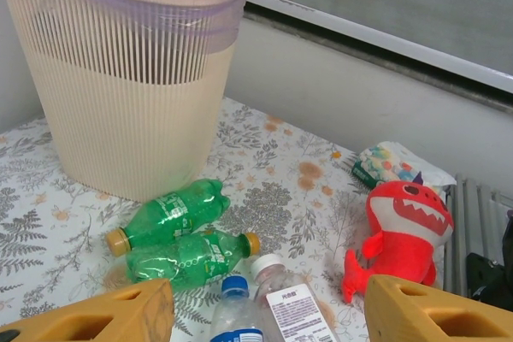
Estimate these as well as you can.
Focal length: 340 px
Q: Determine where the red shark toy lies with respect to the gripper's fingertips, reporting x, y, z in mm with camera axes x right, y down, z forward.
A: (186, 45, 353)
